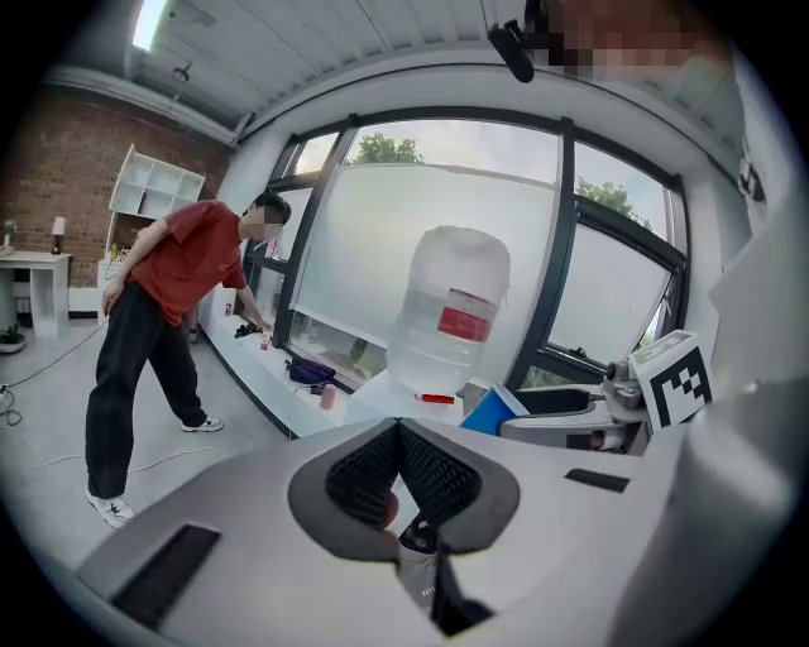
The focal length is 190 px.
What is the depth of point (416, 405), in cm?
48.5
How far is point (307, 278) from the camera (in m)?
1.44
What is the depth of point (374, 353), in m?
1.28
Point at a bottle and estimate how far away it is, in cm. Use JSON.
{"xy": [459, 268], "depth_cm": 40.3}
